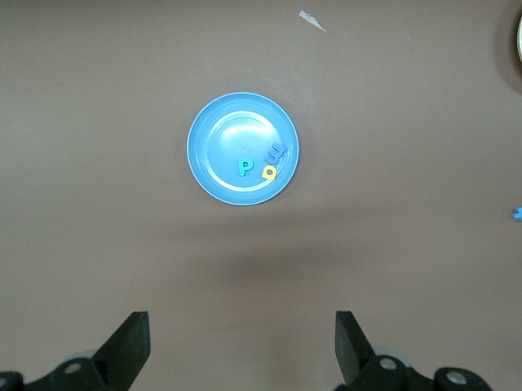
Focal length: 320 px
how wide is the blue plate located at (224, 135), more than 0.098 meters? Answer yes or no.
yes

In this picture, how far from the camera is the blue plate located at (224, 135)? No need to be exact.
Depth: 57 centimeters.

